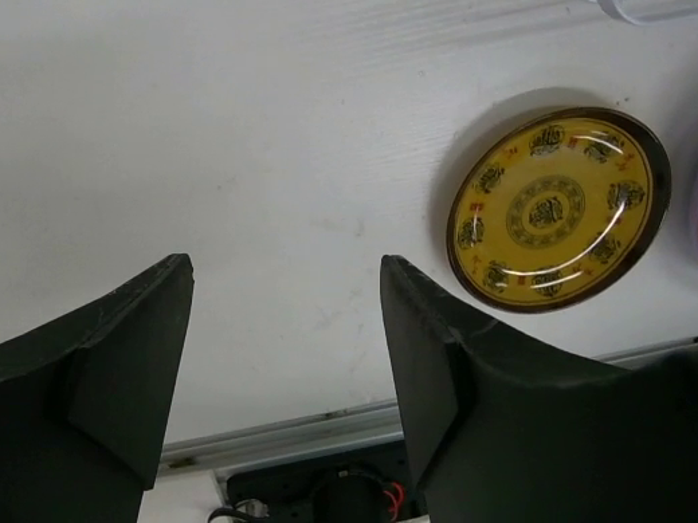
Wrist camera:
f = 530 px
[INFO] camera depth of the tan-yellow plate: 35.2 cm
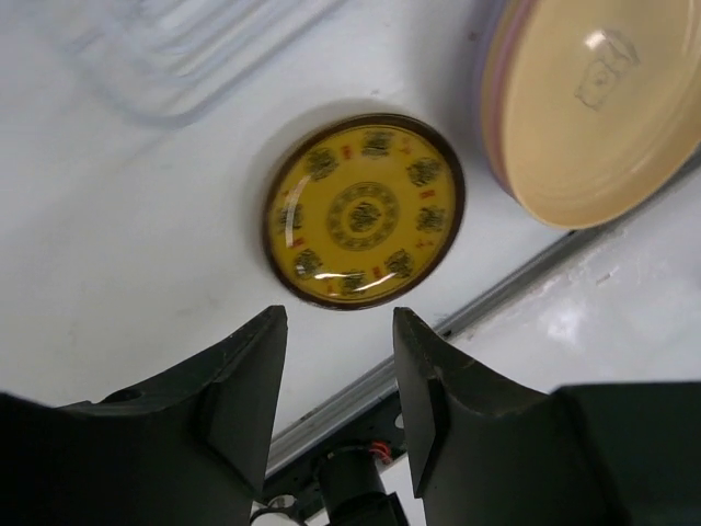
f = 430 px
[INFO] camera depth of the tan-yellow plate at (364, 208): 30.7 cm
